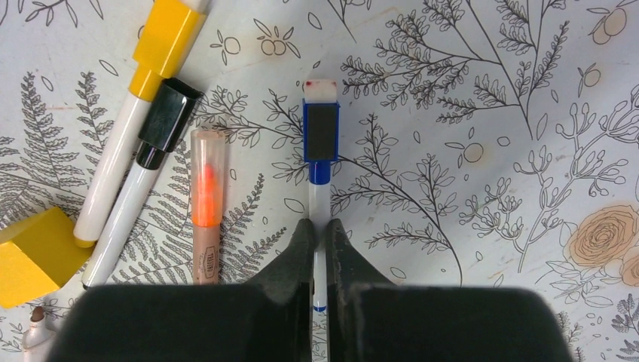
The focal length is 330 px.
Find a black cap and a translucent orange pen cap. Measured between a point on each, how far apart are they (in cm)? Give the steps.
Black cap: at (174, 103), depth ≈ 11.1 cm
Translucent orange pen cap: at (207, 147), depth ≈ 12.3 cm
Difference in the image plane ≈ 1.6 cm
Depth difference = 12.3 - 11.1 = 1.2 cm
Distance = √(difference in the image plane² + depth difference²) = √(1.6² + 1.2²) = 2.0 cm
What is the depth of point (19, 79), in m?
0.11
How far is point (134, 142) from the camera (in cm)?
12.0
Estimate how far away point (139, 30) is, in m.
0.11
